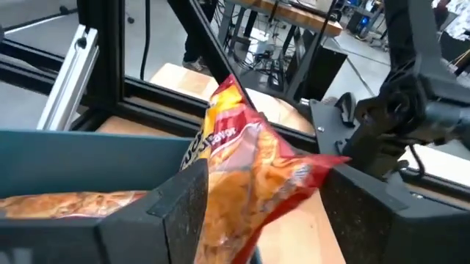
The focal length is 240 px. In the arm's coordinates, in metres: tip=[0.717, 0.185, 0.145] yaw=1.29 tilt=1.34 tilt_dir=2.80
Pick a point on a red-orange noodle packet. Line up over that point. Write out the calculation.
Red-orange noodle packet: pixel (246, 158)
Spot straight below the gripper: (258, 172)
Offset right in the picture ≈ -0.009 m
Offset up in the picture ≈ -0.002 m
Picture right, in the arm's axes = (cos(yaw), sin(yaw)) = (cos(1.29), sin(1.29)) = (0.277, 0.961)
Picture up, in the arm's axes = (-sin(yaw), cos(yaw)) = (-0.961, 0.277)
Move = offset right × picture right + offset up × picture up = -0.009 × (0.277, 0.961) + (-0.002) × (-0.961, 0.277) = (-0.001, -0.009) m
Goal = tip + move = (0.717, 0.185) + (-0.001, -0.009) = (0.716, 0.176) m
Length of the move = √((-0.001)² + (-0.009)²) = 0.009 m
Already lined up (within 0.02 m)? 0.009 < 0.02, so yes
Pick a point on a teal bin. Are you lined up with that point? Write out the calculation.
Teal bin: pixel (87, 149)
Spot straight below the gripper: (258, 172)
Offset right in the picture ≈ -0.110 m
Offset up in the picture ≈ 0.060 m
Picture right, in the arm's axes = (cos(yaw), sin(yaw)) = (cos(1.29), sin(1.29)) = (0.277, 0.961)
Picture up, in the arm's axes = (-sin(yaw), cos(yaw)) = (-0.961, 0.277)
Move = offset right × picture right + offset up × picture up = -0.110 × (0.277, 0.961) + 0.060 × (-0.961, 0.277) = (-0.088, -0.089) m
Goal = tip + move = (0.717, 0.185) + (-0.088, -0.089) = (0.629, 0.096) m
Length of the move = √((-0.088)² + (-0.089)²) = 0.125 m
Lined up (within 0.02 m)? 0.125 ≥ 0.02, so no
